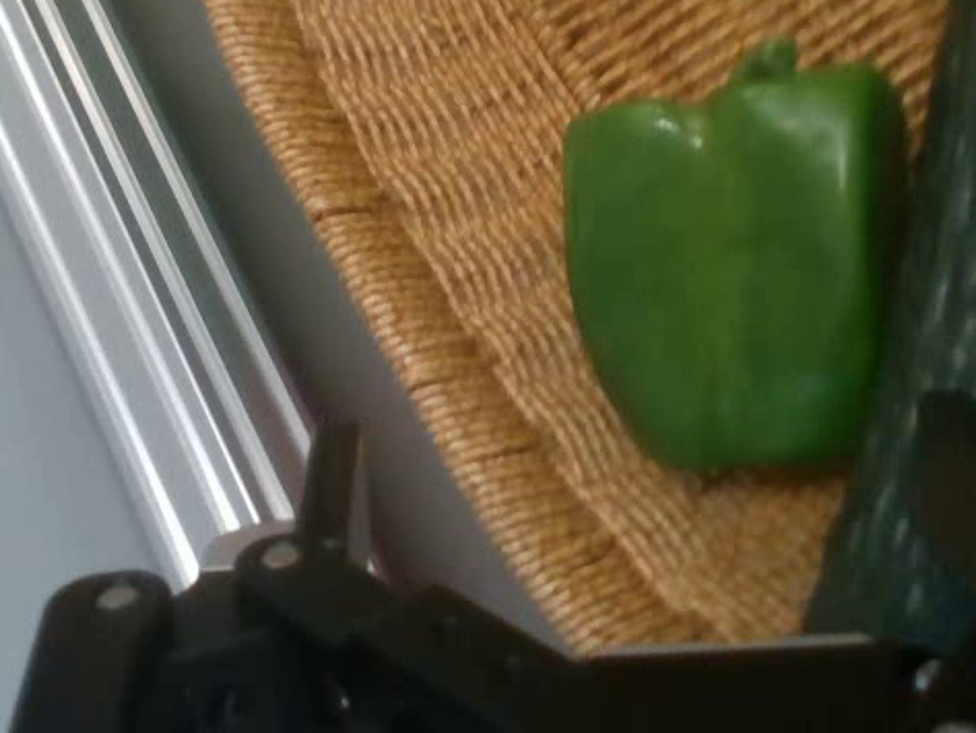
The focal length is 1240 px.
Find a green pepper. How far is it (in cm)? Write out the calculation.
Position in the image: (735, 285)
Edge pixels: (731, 78), (744, 468)
Size in the image = √((744 - 731)² + (468 - 78)²) = 390 px
Physical size ≈ 7.4 cm
Depth = focal length · physical size / size in the image = 1240 · 7.4 / 390 = 23.5 cm
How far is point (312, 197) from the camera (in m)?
0.279
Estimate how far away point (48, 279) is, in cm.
56.1
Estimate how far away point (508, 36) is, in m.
0.321
